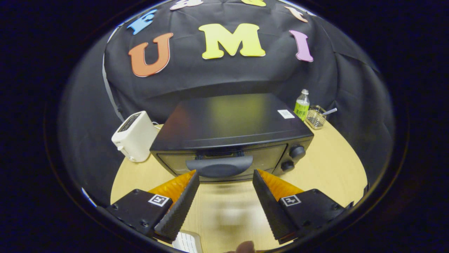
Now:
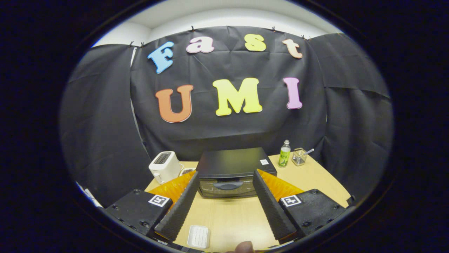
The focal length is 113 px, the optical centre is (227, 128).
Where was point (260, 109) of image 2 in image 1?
[262, 53]
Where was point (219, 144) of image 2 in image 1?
[207, 97]
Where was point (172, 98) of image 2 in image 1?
[146, 50]
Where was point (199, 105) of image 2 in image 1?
[180, 51]
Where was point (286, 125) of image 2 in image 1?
[295, 77]
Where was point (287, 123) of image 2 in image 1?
[295, 76]
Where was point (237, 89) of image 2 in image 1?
[231, 32]
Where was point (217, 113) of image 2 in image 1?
[204, 56]
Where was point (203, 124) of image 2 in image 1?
[186, 72]
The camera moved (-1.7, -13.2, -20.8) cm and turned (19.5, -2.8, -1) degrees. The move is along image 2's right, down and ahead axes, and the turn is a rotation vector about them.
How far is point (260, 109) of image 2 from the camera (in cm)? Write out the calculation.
Match in image 1: (262, 53)
Lens distortion: too large to triangulate
Depth by eye ≈ 81.6 cm
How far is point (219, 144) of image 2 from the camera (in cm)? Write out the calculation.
Match in image 1: (207, 97)
Lens distortion: too large to triangulate
Depth by eye ≈ 85.6 cm
